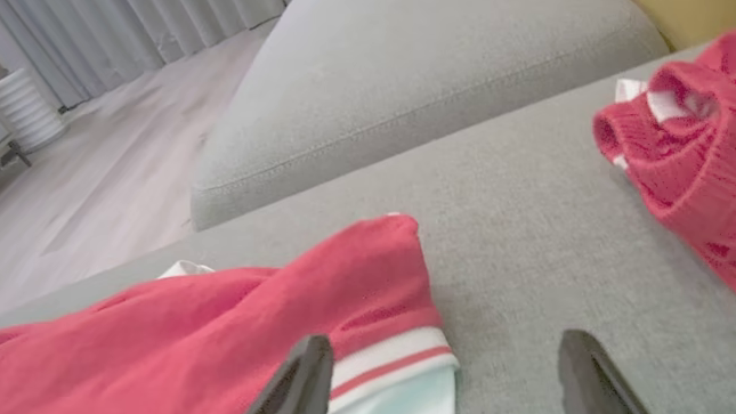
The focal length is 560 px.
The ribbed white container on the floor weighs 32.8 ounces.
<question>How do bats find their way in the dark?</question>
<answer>Many bats use echolocation, making sounds and listening for the echoes.</answer>
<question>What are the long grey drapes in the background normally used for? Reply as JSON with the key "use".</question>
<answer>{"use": "covering a window"}</answer>
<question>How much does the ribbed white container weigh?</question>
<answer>32.8 ounces</answer>
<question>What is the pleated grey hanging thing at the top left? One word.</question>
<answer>Curtain</answer>
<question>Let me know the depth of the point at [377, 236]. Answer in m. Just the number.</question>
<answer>0.218</answer>
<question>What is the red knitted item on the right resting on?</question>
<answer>The red knitted item is resting on a grey upholstered surface.</answer>
